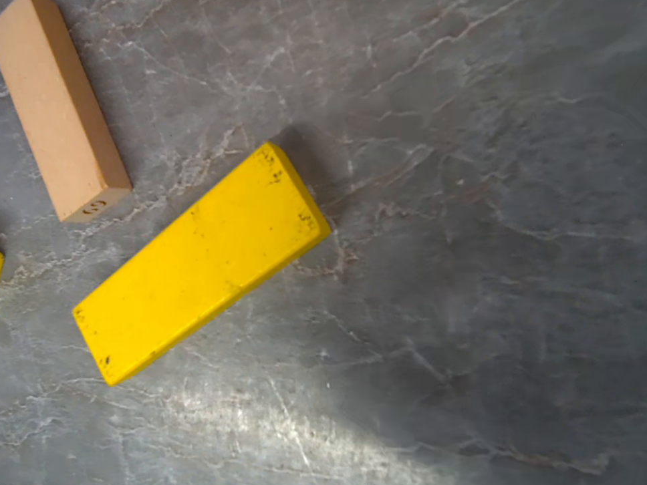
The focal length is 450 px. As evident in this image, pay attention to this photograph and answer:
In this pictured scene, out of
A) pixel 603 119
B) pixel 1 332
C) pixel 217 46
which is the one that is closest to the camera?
pixel 603 119

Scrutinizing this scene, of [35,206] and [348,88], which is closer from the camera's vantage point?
[348,88]

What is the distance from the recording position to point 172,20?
0.149 meters

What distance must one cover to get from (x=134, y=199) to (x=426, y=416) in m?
0.117

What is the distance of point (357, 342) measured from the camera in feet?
0.455

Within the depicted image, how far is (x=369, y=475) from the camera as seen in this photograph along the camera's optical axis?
0.456 ft

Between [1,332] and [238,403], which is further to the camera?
[1,332]

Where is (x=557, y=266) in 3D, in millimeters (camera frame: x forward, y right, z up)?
(127, 58, -6)

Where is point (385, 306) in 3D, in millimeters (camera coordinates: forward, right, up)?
(137, 17, -18)

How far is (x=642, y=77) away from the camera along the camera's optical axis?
12.3 centimetres

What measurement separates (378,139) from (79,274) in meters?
0.119

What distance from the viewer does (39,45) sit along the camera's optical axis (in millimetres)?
145

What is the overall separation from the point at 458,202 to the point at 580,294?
0.036 m

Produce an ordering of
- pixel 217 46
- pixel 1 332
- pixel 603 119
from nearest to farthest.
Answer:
pixel 603 119 < pixel 217 46 < pixel 1 332

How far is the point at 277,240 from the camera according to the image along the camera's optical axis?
12.8cm

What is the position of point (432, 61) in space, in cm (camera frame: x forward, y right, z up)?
(13.2, 2.8, 4.6)

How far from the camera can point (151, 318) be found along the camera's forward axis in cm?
13.8

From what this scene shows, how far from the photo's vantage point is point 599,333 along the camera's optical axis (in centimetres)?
12.6

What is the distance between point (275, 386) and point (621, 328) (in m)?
0.093

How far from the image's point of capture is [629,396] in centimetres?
12.5

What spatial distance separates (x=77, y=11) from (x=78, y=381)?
132mm
